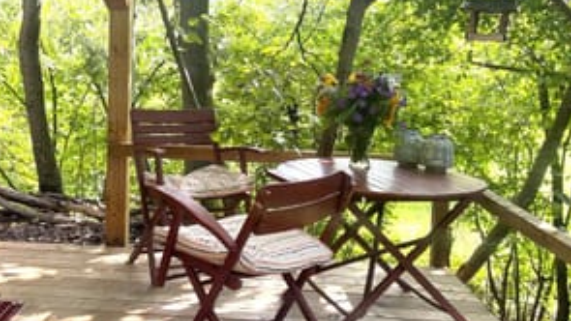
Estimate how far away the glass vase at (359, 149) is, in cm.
310.9
